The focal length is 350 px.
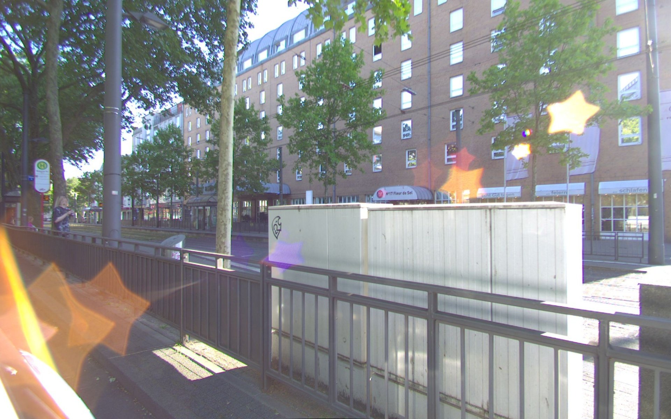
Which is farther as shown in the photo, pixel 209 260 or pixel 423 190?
pixel 423 190

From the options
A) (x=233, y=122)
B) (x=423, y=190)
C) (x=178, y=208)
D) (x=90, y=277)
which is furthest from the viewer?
(x=178, y=208)

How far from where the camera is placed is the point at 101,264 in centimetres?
574

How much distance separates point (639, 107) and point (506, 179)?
37.4 ft

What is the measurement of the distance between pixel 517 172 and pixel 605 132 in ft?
22.5

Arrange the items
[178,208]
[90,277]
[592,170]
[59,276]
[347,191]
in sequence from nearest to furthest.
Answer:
1. [90,277]
2. [59,276]
3. [592,170]
4. [347,191]
5. [178,208]

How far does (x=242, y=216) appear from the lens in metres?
52.1

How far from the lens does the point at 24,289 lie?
682 cm

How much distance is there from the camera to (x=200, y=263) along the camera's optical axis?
10.2 m

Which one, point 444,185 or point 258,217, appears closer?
point 444,185

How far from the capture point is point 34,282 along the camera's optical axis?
7.30 m

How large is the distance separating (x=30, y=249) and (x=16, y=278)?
3830mm

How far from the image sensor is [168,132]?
3940 cm

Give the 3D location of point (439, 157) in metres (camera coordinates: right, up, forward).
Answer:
(9.48, 4.31, 30.41)

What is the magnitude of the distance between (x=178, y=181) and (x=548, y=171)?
33857mm

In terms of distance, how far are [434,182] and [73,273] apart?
27.9m

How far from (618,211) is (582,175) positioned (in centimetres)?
509

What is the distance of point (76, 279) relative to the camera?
24.5 ft

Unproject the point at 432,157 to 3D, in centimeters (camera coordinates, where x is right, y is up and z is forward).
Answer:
(900, 433, 3082)

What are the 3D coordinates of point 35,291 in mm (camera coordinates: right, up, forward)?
(-5378, -1477, 6351)

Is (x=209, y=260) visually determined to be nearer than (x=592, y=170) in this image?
Yes

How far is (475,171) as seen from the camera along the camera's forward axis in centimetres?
2819

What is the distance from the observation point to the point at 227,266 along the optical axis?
32.5ft
